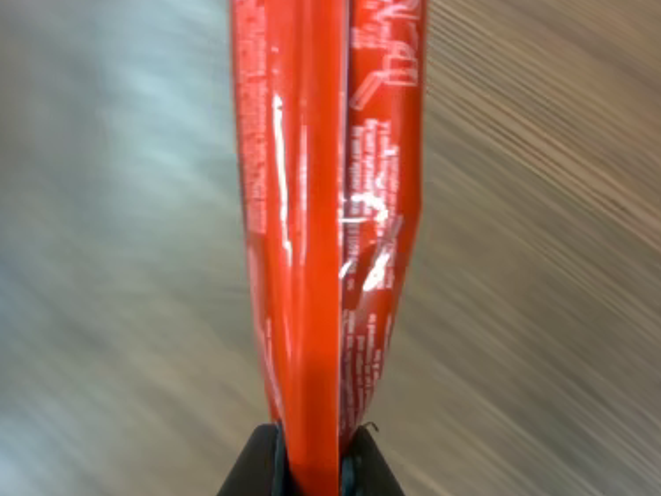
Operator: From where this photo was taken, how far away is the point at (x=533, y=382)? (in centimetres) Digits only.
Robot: 21.3
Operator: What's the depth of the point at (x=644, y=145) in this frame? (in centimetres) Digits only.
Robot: 22.2
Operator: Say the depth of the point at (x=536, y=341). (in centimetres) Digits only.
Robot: 21.5
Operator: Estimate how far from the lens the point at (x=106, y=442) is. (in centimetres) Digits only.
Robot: 22.6
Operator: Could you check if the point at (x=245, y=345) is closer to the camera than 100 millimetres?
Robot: No
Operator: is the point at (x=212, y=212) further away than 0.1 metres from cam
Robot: Yes
